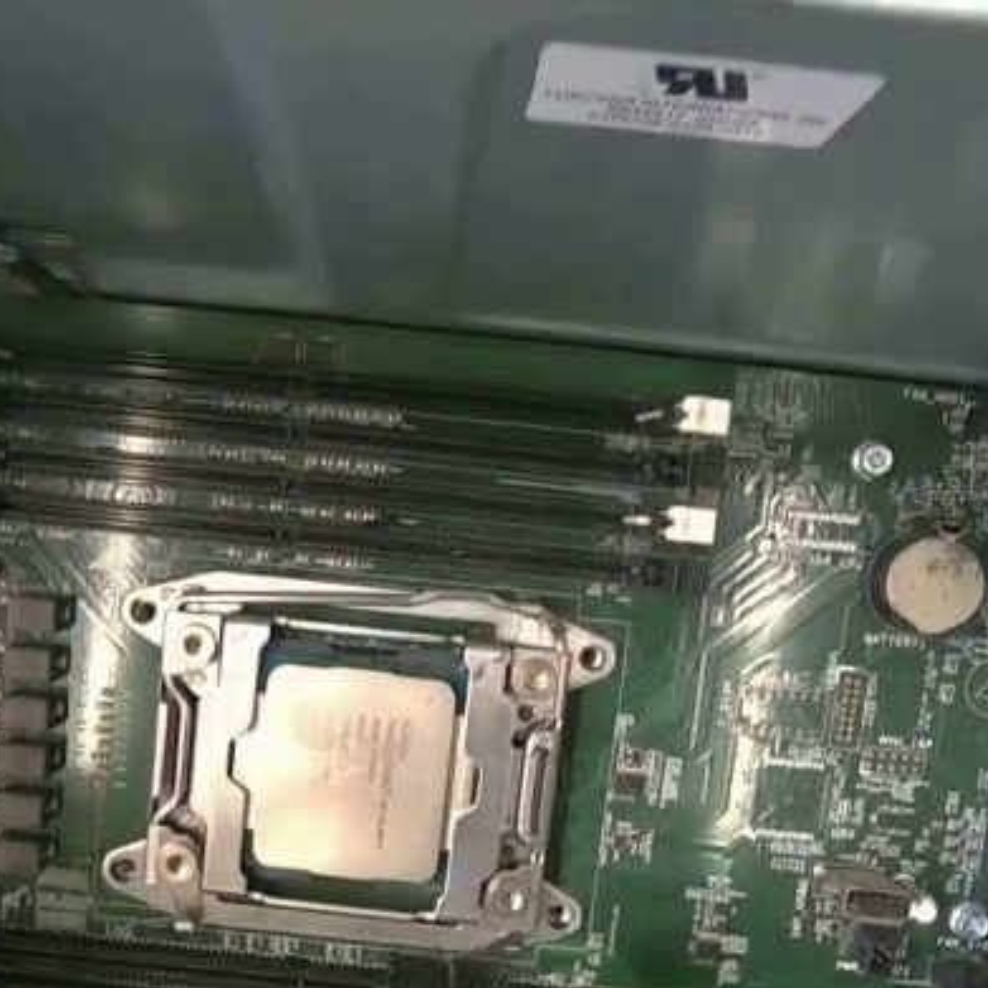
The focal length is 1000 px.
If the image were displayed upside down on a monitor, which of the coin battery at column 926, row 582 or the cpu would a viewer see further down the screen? the coin battery
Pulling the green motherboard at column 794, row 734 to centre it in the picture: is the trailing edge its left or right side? right
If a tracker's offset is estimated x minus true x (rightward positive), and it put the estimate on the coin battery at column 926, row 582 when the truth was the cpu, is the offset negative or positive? positive
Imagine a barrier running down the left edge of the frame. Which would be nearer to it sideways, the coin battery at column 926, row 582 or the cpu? the cpu
